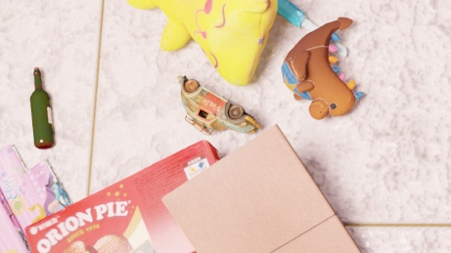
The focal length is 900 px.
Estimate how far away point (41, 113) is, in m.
1.104
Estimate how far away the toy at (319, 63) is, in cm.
94.6
